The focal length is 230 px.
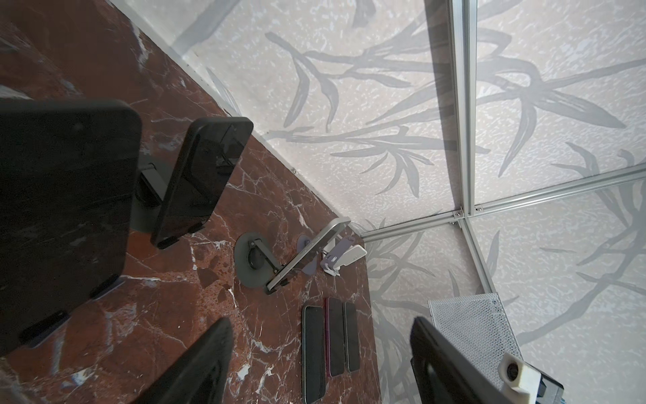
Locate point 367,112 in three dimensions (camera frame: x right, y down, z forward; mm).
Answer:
(96, -175, 477)

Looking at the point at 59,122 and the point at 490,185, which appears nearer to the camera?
the point at 59,122

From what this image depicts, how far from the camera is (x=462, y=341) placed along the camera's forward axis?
631 millimetres

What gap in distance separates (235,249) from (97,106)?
27.2 cm

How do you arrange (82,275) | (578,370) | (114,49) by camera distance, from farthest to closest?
(578,370)
(114,49)
(82,275)

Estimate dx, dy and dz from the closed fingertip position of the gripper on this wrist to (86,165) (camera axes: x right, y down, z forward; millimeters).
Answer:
(-110, -67, 13)

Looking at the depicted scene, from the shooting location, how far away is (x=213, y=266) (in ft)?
1.006

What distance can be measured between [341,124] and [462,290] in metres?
0.639

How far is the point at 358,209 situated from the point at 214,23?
24.23 inches

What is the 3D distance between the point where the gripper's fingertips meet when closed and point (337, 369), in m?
0.497

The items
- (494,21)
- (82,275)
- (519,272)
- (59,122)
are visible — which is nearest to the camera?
(59,122)

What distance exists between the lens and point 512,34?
36.2 centimetres

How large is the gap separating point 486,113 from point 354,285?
1.787ft

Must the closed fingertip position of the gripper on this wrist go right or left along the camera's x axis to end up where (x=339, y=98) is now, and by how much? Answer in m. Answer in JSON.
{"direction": "right", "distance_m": 0.037}

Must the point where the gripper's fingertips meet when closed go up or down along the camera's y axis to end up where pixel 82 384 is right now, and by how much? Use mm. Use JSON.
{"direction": "down", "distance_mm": 86}

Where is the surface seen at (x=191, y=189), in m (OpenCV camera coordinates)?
(-0.122, -0.010, 0.212)

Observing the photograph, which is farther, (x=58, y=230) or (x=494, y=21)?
(x=494, y=21)

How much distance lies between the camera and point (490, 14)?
34.1cm

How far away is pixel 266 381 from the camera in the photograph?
333 millimetres

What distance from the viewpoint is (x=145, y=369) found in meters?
0.217

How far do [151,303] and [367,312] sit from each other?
0.659 meters

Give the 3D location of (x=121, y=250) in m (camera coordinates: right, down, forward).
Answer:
(-0.146, 0.034, 0.165)

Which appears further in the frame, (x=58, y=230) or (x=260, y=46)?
(x=260, y=46)

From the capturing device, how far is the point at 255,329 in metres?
0.341

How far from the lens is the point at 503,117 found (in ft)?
1.624

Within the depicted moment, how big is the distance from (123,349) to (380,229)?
0.839 metres

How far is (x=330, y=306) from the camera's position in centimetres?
53.2
